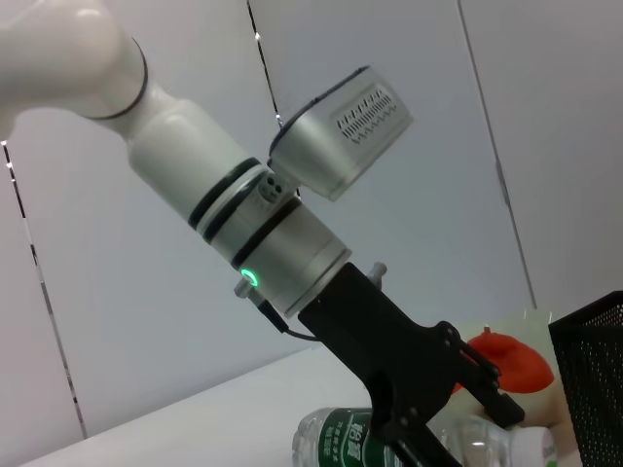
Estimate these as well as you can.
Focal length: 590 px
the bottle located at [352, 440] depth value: 389 millimetres
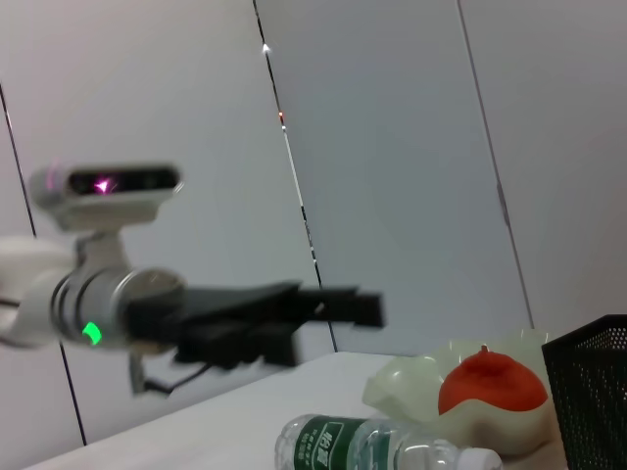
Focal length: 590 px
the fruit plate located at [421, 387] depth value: 585 millimetres
